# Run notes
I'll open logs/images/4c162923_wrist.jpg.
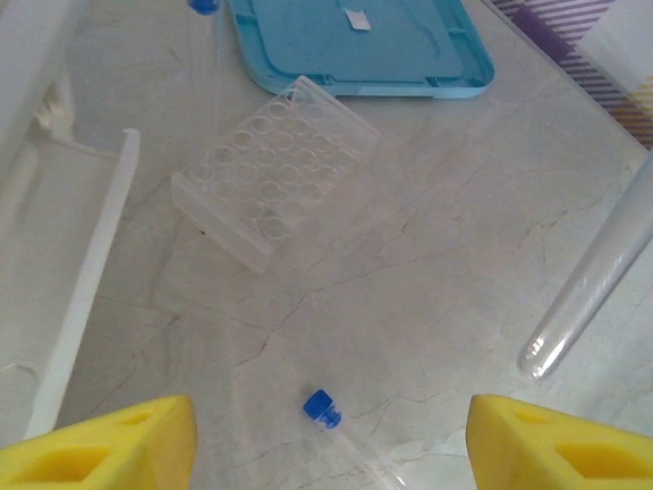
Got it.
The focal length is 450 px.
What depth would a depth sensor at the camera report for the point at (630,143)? about 0.466 m
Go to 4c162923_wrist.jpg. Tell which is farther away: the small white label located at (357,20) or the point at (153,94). the small white label located at (357,20)
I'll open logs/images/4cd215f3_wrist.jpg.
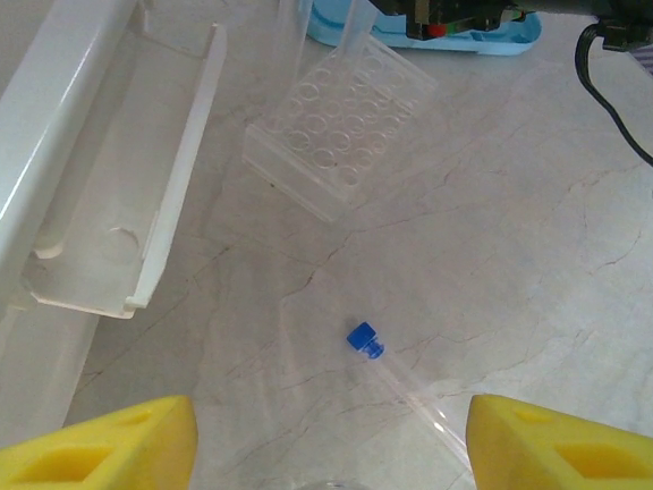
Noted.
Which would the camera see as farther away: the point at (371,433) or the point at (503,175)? the point at (503,175)
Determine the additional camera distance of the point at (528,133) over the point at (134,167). about 0.254 m
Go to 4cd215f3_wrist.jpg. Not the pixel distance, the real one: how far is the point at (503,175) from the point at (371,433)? about 0.226 m
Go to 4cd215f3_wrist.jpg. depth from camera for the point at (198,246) about 0.268 m
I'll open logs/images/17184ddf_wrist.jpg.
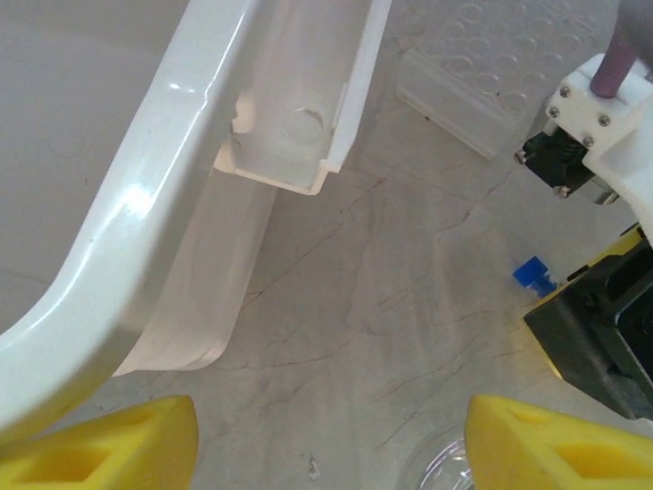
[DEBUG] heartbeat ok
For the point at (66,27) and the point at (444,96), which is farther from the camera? the point at (66,27)
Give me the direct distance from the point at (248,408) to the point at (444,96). about 0.202 m
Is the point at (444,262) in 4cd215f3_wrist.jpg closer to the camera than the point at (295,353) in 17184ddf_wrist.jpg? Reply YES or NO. NO
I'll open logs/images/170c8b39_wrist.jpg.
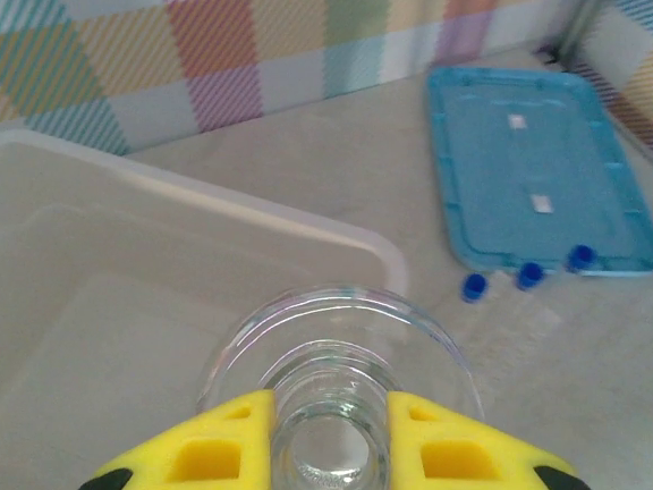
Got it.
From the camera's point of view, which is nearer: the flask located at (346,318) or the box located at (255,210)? the flask
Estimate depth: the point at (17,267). about 0.364 m
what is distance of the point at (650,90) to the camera about 0.643 m
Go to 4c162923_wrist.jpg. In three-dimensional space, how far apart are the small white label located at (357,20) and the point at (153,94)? about 0.210 m
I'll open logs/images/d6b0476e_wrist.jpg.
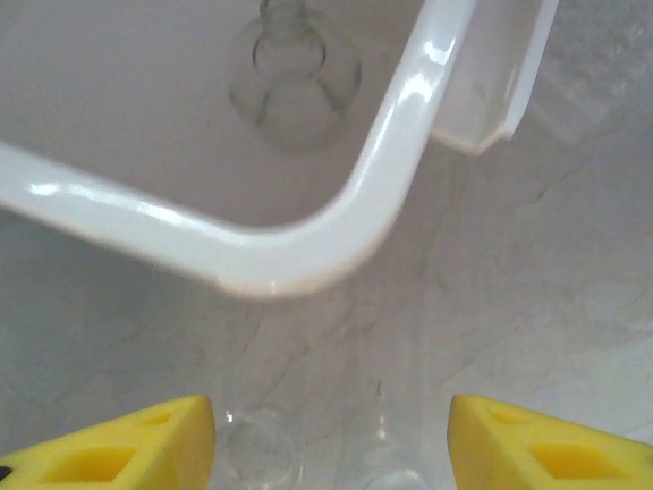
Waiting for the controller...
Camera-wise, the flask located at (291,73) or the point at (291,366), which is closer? the point at (291,366)
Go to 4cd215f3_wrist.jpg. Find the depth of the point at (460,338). about 0.285 m
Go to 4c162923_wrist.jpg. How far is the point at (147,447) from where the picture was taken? about 0.070 m
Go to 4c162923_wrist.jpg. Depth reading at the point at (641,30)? about 0.492 m
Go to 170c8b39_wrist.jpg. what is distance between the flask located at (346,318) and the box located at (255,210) about 0.200 m
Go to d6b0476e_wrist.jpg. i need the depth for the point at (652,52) about 0.308 m
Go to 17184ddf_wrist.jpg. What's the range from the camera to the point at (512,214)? about 0.258 m
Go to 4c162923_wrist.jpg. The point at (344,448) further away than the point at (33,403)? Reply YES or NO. YES
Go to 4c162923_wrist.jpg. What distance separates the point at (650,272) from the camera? about 0.385 m
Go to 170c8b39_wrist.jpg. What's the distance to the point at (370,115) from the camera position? about 0.607 m
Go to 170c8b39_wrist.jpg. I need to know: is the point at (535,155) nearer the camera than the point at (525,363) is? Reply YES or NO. NO
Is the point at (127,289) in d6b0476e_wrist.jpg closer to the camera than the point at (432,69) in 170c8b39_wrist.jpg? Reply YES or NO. YES
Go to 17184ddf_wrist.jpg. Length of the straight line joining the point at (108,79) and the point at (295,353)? about 0.213 m
